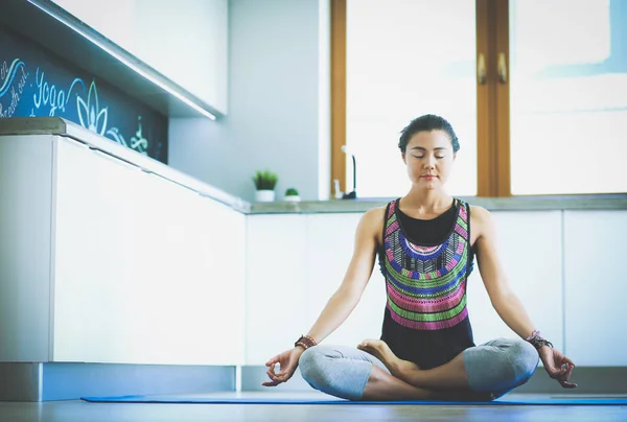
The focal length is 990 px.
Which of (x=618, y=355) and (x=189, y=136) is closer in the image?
(x=618, y=355)

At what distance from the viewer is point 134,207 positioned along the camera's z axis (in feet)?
11.0

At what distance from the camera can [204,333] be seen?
4.13m

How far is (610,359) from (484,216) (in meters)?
1.68

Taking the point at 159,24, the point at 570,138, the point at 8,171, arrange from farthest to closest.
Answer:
the point at 570,138
the point at 159,24
the point at 8,171

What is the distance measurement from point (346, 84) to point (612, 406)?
3.13m

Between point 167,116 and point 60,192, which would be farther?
point 167,116

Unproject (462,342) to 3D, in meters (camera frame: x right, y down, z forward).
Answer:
(0.43, 0.38, 2.87)

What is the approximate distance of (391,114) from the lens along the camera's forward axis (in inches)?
206

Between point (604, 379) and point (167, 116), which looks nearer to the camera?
point (604, 379)

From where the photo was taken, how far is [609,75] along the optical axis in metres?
4.98

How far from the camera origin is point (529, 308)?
442 centimetres

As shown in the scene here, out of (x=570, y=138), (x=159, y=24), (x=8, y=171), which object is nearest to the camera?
(x=8, y=171)

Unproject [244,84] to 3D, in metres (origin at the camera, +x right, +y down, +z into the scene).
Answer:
(-0.36, -0.66, 5.18)

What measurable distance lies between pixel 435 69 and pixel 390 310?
8.17 ft

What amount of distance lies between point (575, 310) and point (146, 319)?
196 centimetres

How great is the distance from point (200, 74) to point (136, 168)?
4.65ft

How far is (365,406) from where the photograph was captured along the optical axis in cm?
236

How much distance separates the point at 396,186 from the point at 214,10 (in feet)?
4.25

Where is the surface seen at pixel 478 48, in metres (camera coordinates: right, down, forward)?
(0.85, -0.84, 5.10)

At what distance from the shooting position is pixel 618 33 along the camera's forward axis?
4992 mm

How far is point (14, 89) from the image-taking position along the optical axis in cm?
349

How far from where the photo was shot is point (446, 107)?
203 inches
